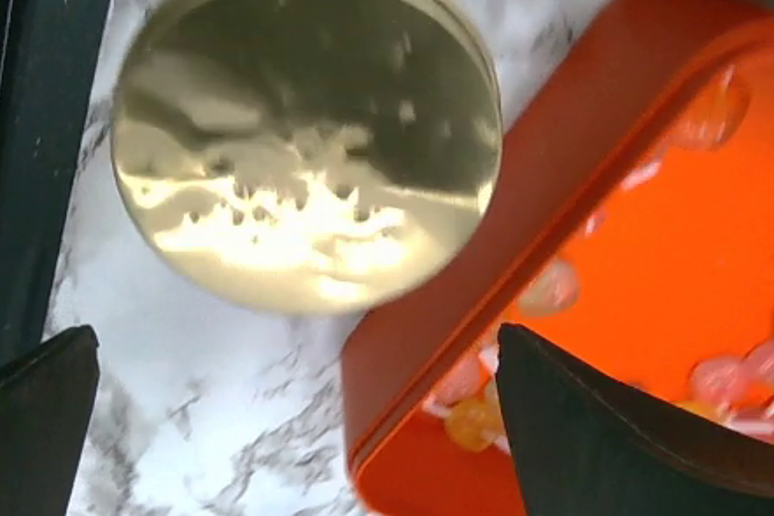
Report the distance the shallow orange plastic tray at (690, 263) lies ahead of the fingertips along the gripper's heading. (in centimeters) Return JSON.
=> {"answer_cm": 7.0}
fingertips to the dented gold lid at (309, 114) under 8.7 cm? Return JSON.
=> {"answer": true}
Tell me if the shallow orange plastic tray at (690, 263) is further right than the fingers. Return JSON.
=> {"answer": true}
